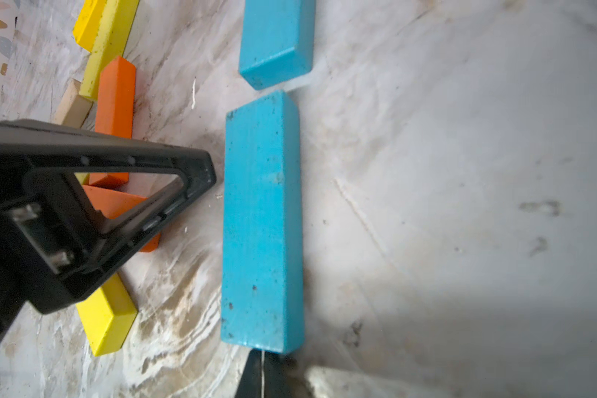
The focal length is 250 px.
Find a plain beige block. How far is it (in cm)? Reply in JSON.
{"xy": [73, 110], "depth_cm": 23.0}
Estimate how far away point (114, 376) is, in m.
0.15
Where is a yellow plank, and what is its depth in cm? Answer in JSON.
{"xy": [105, 54], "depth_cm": 20.3}
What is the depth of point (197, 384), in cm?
11.6
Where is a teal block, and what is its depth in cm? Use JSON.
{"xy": [263, 264], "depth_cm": 8.7}
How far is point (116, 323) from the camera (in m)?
0.14
